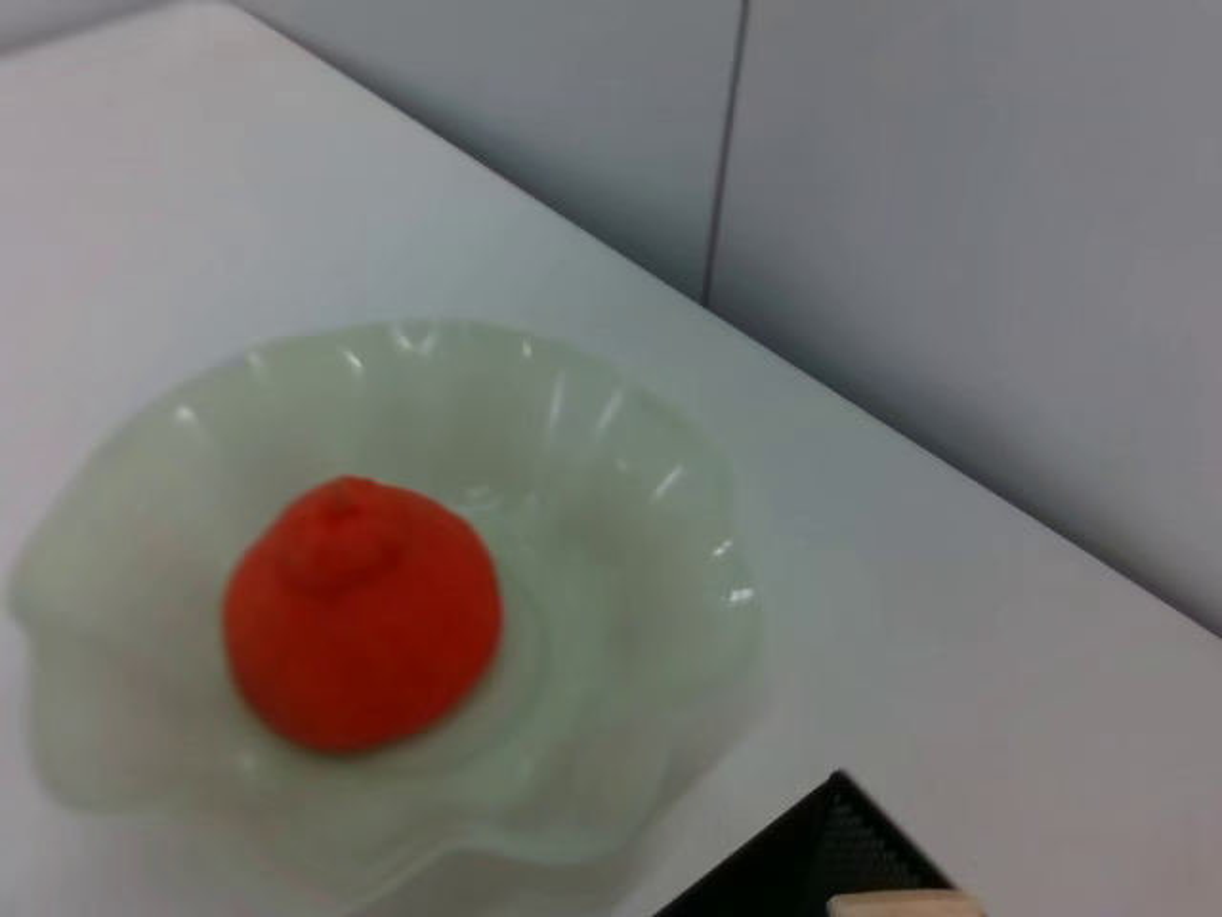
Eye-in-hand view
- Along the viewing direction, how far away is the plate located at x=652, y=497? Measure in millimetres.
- approx. 434 millimetres
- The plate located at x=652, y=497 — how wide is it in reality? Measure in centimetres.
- approx. 23.3 centimetres
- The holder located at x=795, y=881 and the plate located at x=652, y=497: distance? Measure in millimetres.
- approx. 192 millimetres
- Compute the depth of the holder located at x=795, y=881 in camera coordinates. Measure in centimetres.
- approx. 26.2 centimetres
